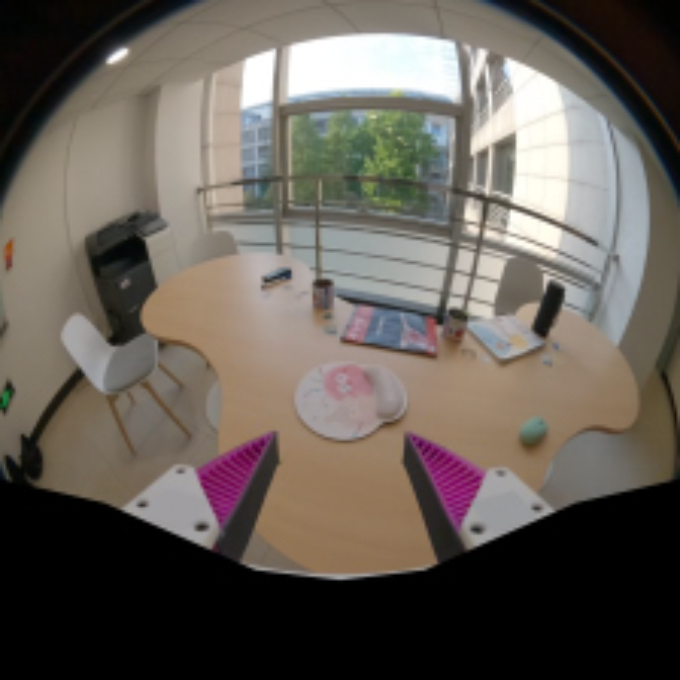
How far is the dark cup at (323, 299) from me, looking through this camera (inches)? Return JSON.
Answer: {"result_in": 34.4}
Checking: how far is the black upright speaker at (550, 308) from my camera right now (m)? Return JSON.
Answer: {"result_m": 0.728}
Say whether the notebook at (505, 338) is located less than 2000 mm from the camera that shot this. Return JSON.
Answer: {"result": true}
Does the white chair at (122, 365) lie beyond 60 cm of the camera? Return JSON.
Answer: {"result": true}
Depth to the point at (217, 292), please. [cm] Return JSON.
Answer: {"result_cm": 101.1}
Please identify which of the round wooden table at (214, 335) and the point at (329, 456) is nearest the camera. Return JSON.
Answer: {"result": "point at (329, 456)"}
